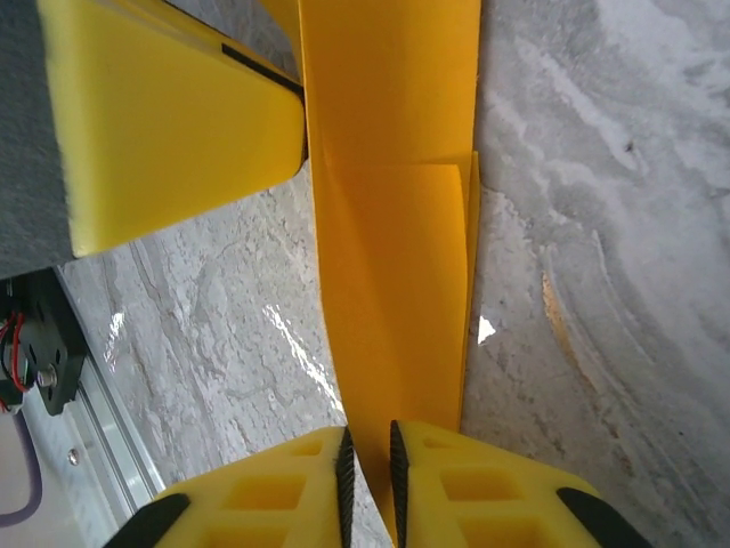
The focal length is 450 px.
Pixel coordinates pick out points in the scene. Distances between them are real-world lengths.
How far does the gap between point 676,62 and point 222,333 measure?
0.143 meters

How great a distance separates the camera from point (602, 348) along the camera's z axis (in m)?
0.079

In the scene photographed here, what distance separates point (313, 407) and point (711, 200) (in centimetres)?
10.6

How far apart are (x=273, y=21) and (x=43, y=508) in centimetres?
38.3

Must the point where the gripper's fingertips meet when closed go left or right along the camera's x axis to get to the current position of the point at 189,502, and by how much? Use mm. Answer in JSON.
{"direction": "left", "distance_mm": 26}

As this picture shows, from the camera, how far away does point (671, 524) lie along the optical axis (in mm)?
75

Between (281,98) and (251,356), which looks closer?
(281,98)

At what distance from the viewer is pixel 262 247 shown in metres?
0.138

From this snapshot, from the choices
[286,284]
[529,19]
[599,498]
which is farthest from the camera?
[286,284]

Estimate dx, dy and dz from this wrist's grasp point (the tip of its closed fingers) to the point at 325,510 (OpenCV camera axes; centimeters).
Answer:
(-0.7, -0.3, -3.2)

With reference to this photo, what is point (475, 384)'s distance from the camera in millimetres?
96

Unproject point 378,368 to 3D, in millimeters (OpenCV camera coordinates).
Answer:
(3, 21, 102)

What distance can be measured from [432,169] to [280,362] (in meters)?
0.079

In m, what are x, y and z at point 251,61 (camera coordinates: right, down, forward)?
(-0.024, -0.044, 0.091)

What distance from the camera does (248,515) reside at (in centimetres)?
5.9

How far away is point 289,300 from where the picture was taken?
13.3 cm

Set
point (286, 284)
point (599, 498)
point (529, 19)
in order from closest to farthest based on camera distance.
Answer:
point (599, 498) < point (529, 19) < point (286, 284)

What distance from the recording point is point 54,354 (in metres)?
0.257

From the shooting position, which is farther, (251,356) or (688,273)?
(251,356)

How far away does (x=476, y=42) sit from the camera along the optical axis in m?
0.086

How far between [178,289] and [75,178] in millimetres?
120

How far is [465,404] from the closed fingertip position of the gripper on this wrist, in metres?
0.022

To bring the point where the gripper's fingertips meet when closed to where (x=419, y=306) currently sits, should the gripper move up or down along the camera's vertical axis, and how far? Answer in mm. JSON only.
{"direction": "up", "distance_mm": 28}

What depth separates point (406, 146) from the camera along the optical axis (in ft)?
0.306

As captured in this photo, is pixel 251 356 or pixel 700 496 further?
pixel 251 356

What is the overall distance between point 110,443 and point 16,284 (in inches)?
4.76

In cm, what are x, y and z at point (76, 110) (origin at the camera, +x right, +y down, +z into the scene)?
(-3.8, -2.1, 5.7)
